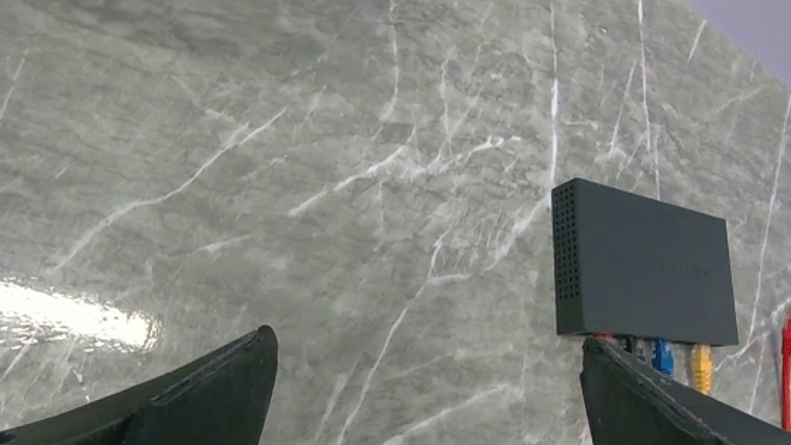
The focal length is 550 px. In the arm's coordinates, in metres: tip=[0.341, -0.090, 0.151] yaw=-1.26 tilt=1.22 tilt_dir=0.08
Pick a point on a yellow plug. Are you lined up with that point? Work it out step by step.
Yellow plug: at (702, 368)
Spot straight below the gripper: (284, 383)
Error right in the image ≈ 0.296 m
Error up in the image ≈ 0.026 m
Image right, in the arm's axes = (cos(yaw), sin(yaw)) = (cos(-1.26), sin(-1.26)) = (0.306, -0.952)
Image up, in the arm's axes = (-sin(yaw), cos(yaw)) = (0.952, 0.306)
Move = error right · image right + error up · image up = 0.296 · (0.306, -0.952) + 0.026 · (0.952, 0.306) = (0.115, -0.274) m
Target = tip + move = (0.341, -0.090) + (0.115, -0.274) = (0.456, -0.364) m
Length of the move = √(0.115² + (-0.274)²) = 0.297 m
Lined up (within 0.02 m)? 0.297 ≥ 0.02, so no
